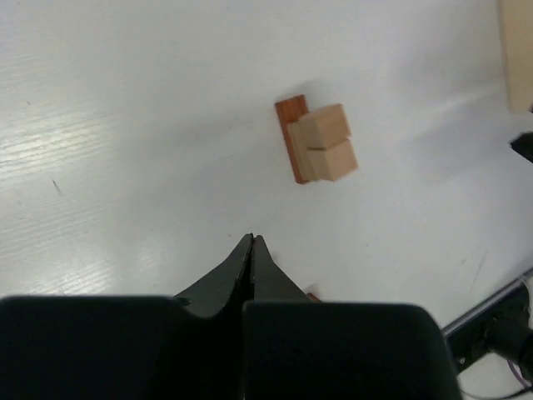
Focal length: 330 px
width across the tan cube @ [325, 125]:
4 centimeters.
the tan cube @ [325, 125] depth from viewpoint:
28 centimeters.
